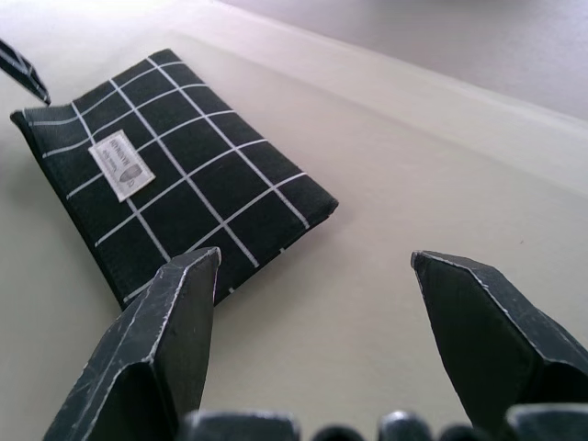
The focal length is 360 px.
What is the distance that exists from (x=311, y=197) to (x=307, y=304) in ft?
0.20

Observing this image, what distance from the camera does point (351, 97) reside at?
26.5 centimetres

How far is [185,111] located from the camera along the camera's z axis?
0.26 metres

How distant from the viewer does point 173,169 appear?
234 millimetres

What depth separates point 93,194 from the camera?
9.44 inches

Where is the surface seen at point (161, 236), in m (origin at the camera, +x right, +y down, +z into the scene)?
(-0.075, 0.010, 0.213)

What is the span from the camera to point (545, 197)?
211 mm

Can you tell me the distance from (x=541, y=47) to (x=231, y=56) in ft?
0.79

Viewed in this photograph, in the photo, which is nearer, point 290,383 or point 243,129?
point 290,383

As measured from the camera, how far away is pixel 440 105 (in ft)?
0.83

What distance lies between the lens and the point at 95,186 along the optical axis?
24.2 centimetres

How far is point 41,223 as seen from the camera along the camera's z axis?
0.25 m

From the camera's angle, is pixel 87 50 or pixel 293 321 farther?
pixel 87 50

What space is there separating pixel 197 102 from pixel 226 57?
0.06 m

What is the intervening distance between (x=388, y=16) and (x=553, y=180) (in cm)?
18.8

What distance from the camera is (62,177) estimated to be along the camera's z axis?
25.3 cm

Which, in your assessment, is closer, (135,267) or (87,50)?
(135,267)

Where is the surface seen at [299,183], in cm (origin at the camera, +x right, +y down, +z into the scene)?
(0.6, -2.2, 22.0)

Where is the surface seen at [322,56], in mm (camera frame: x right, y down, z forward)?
(27, -131, 289)

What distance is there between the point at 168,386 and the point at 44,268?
0.728ft

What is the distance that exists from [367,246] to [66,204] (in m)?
0.20
